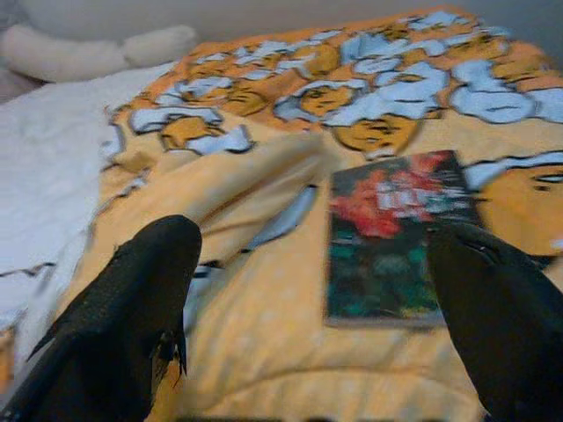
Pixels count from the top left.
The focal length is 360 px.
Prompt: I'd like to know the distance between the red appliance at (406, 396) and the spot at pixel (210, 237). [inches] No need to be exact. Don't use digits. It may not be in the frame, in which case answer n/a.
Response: n/a

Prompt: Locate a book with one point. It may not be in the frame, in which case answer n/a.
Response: (395, 232)

